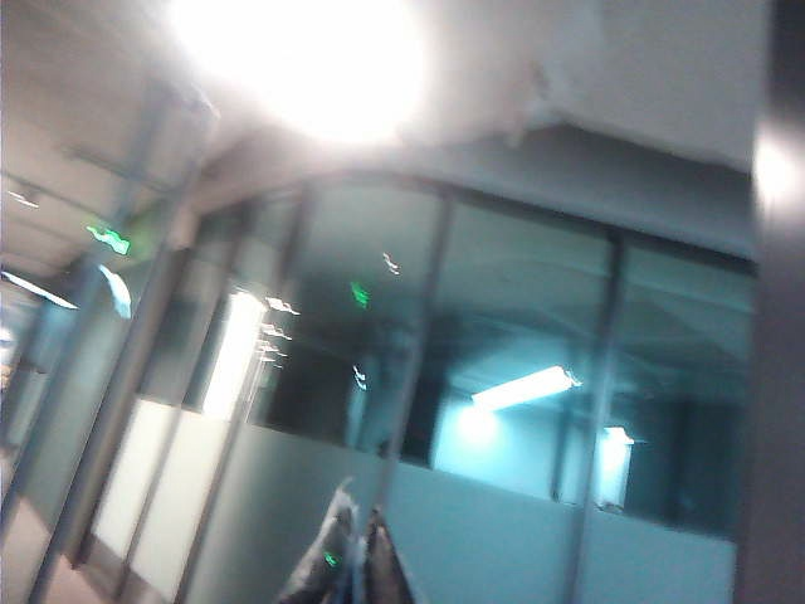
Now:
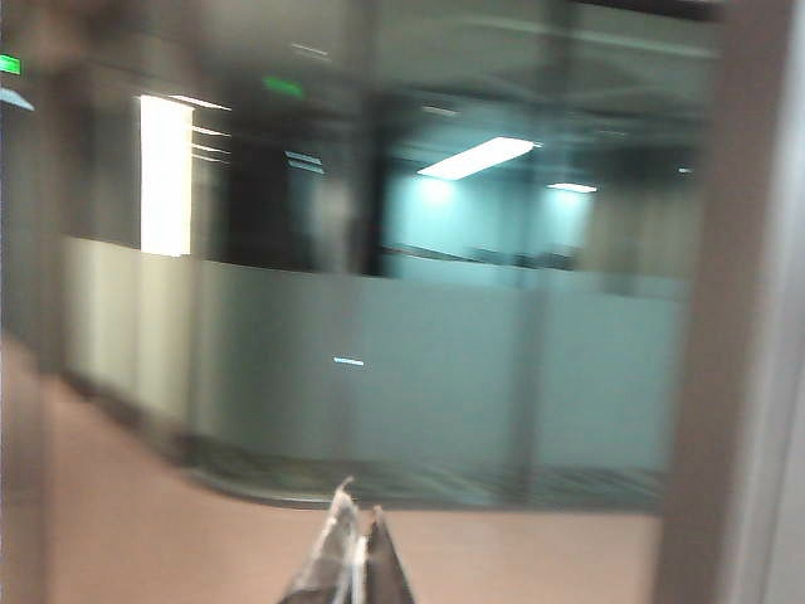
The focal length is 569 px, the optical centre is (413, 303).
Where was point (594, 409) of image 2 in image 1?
out of view
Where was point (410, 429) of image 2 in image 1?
out of view
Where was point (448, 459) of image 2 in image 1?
out of view
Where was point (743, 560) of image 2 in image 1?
out of view
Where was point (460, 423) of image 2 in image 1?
out of view
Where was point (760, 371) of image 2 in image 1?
out of view
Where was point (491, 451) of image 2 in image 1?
out of view
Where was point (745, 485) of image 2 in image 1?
out of view
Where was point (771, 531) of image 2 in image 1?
out of view
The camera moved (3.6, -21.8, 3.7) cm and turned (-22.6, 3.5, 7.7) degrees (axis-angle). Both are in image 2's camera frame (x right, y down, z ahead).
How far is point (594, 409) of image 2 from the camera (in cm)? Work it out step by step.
Same point in image 1: out of view, so can't triangulate
Depth ≈ 233.6 cm
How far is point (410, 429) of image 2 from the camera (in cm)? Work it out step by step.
Same point in image 1: out of view, so can't triangulate
Depth ≈ 233.3 cm
